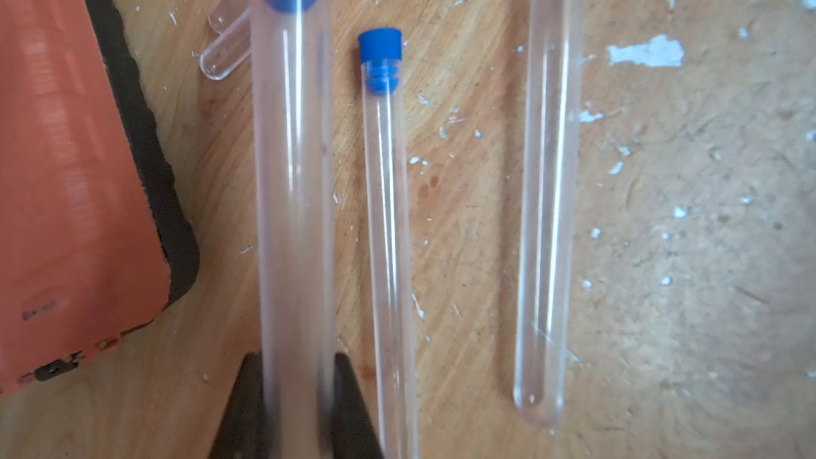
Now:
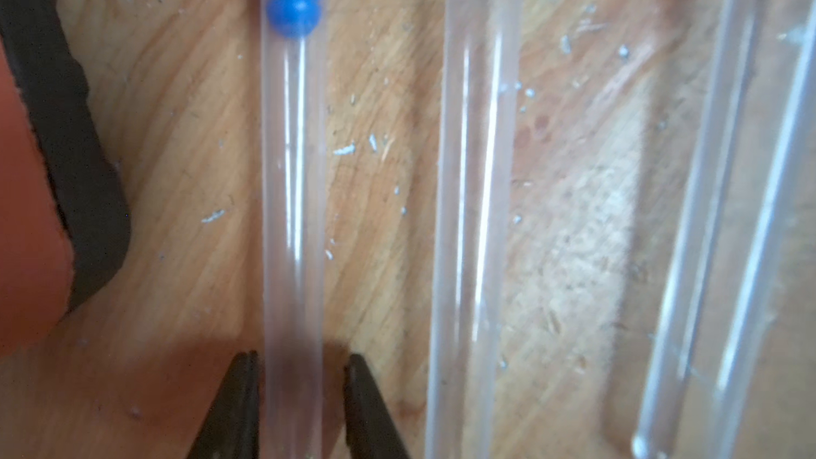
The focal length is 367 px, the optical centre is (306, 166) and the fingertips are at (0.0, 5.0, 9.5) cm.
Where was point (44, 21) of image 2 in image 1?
[149, 139]
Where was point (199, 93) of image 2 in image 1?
[235, 175]
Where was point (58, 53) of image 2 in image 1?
[159, 161]
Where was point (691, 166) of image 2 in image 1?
[522, 200]
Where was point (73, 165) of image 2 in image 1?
[168, 222]
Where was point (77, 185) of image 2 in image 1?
[170, 233]
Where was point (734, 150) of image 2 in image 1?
[547, 188]
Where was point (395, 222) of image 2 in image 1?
[353, 248]
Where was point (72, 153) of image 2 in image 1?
[167, 217]
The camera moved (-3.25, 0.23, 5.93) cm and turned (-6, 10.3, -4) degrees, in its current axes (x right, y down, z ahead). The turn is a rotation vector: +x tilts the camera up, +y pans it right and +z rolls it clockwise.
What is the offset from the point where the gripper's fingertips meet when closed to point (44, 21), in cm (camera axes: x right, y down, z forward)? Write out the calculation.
Same point in image 1: (149, 139)
Lens distortion: small, but non-square pixels can throw off triangulation
Depth by eye ≈ 9.1 cm
Right of the camera ≈ -6.5 cm
Down from the camera ≈ -3.4 cm
Offset = (right, down, depth) - fingertips = (-6.5, -3.4, 9.1) - (0.0, 5.0, 9.5) = (-6.5, -8.4, -0.4) cm
Between the fingers? no
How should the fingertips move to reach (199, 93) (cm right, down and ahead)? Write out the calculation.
Same point in image 1: (235, 175)
Lens distortion: small
With the camera's turn undone = (235, 175) rotated by (6, -10.3, 4) degrees = (164, 128)
Parallax in x = 164 - 199 = -35 px
Pixels from centre = 164 - 306 = -142 px
Depth = (focal length · move right - pixels from centre · move ahead) / parallax = (367 · (-3.25) - (-142) · 5.93) / (-35) = (-1192.75 - (-842.06)) / (-35) = -350.69 / (-35) = 10.0 cm
Right of the camera = (x - centre x) · depth / focal length = (199 - 306) · 10.0 / 367 = -2.9 cm
Down from the camera = (y - centre y) · depth / focal length = (93 - 166) · 10.0 / 367 = -2.0 cm
Offset = (right, down, depth) - fingertips = (-2.9, -2.0, 10.0) - (0.0, 5.0, 9.5) = (-2.9, -7.0, 0.5) cm
Between the fingers? no
